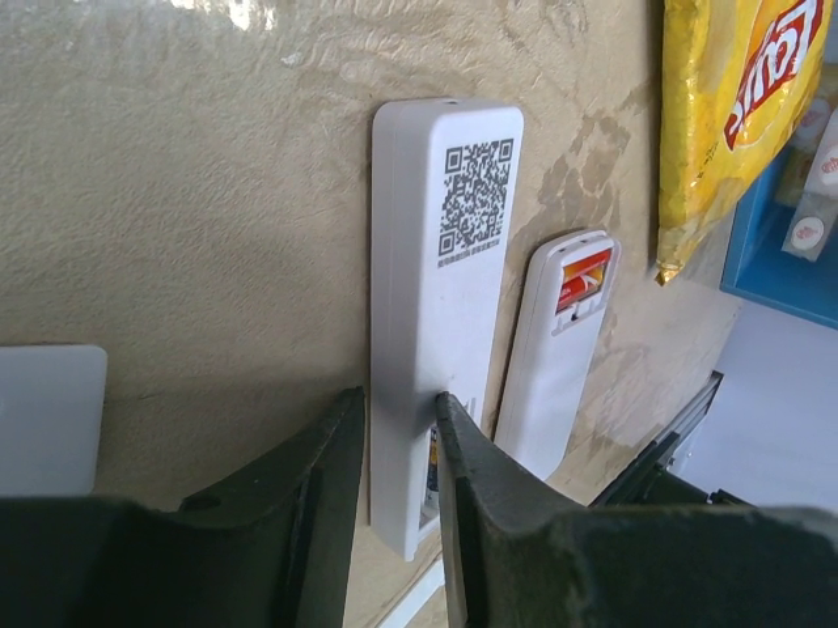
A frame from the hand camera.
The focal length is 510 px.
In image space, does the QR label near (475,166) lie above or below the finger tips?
above
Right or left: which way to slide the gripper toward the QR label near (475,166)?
right
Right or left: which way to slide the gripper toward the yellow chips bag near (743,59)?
right
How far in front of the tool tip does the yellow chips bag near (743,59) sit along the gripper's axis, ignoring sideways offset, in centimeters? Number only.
16.4
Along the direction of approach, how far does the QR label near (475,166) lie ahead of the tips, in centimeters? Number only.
2.5
